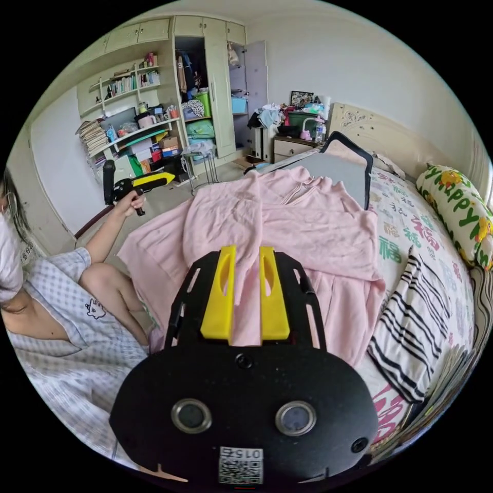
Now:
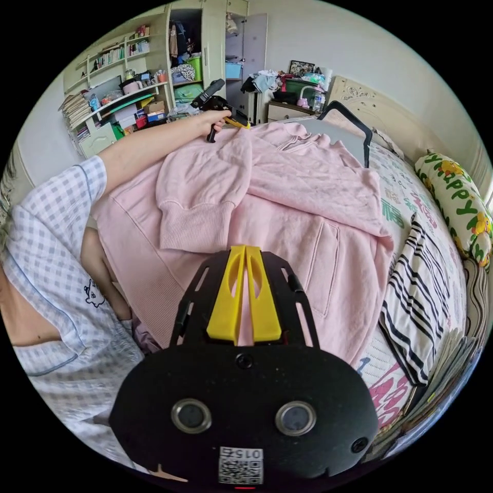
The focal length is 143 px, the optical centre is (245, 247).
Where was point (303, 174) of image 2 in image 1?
[306, 229]
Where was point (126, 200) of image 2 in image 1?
[157, 253]
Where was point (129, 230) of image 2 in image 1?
[163, 282]
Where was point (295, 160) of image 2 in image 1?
[299, 214]
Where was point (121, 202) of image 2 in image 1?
[153, 254]
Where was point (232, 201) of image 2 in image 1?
[246, 264]
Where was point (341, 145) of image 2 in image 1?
[341, 186]
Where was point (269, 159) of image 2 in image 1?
[277, 216]
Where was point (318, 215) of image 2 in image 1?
[317, 271]
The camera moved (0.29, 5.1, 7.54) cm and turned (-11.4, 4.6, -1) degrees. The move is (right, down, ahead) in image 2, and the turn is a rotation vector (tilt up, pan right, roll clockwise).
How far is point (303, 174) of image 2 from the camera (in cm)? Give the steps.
Same point in image 1: (306, 229)
Lens distortion: too large to triangulate
Depth by eye ≈ 31.2 cm
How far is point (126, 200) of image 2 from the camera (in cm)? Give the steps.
Same point in image 1: (157, 253)
Lens distortion: too large to triangulate
Depth by eye ≈ 25.6 cm
